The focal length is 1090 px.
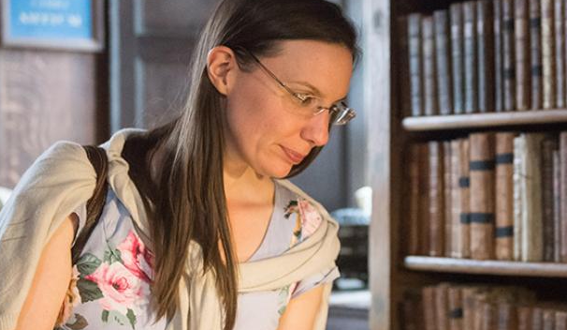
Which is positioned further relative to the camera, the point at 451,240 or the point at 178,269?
the point at 451,240

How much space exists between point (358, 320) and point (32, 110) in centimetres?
188

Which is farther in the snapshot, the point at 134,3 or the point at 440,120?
the point at 134,3

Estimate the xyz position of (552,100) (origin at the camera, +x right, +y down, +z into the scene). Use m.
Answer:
(0.68, -0.16, 2.76)

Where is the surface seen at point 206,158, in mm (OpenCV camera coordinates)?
(-134, -11, 1903)

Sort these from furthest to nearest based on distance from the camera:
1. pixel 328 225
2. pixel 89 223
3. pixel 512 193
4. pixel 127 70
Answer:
pixel 127 70 → pixel 512 193 → pixel 328 225 → pixel 89 223

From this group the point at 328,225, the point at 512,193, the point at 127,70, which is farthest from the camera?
the point at 127,70

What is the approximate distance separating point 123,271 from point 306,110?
1.35 ft

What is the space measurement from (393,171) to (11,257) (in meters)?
1.52

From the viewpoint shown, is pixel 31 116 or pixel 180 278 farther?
pixel 31 116

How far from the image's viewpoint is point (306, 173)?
494 centimetres

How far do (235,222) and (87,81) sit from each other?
9.94 feet

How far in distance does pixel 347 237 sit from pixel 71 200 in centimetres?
250

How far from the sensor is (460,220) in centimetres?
294

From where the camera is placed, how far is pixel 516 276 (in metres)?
3.07

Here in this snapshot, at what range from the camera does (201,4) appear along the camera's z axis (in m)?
4.88

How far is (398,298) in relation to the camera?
10.1 feet

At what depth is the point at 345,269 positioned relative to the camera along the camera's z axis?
170 inches

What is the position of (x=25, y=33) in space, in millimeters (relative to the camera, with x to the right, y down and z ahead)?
(-1124, -573, 4791)

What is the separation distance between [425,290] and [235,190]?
1123 mm

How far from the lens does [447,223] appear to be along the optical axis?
9.80 feet

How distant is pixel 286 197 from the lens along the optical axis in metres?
2.14

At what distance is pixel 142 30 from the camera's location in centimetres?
482
